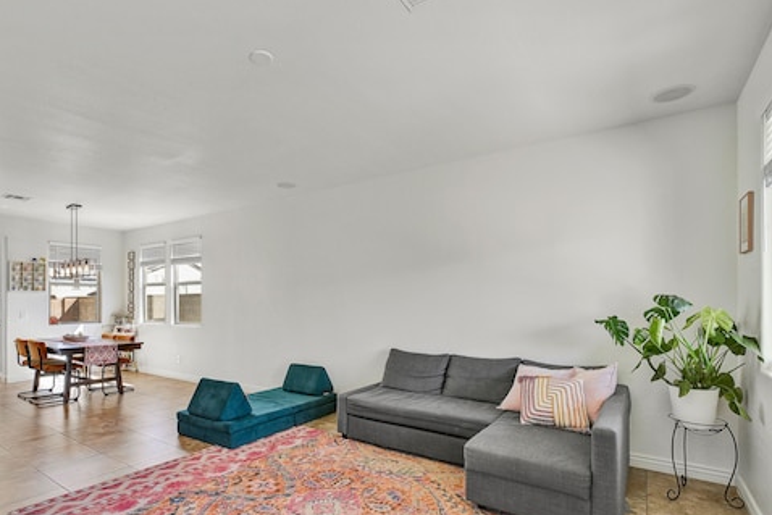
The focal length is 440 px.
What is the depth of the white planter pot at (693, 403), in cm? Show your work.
Edges: (669, 400), (719, 400)
Real size: about 32.3 cm
Size in the image = 719 - 669 = 50 px
Distance from the camera = focal length * real size / size in the image = 440 * 32.3 / 50 = 284.2 cm
